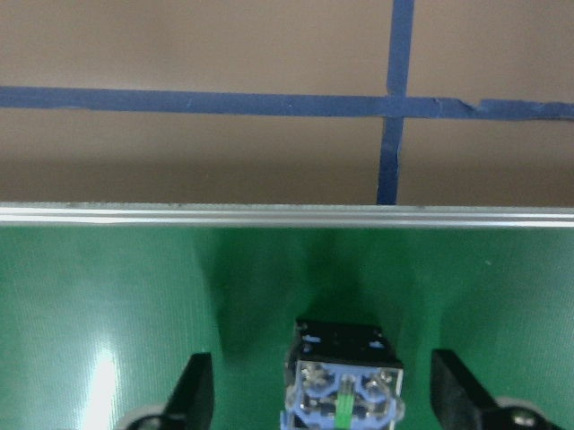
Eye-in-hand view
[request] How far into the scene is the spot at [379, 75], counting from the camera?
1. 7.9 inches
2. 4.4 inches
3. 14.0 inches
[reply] 1.
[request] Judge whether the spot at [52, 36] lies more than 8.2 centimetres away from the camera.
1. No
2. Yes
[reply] 2.
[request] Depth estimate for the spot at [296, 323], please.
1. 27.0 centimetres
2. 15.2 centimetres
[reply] 2.
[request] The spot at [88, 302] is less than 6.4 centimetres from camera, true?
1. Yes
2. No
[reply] 2.
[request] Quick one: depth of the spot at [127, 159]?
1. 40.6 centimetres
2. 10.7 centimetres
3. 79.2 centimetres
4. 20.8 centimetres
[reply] 4.
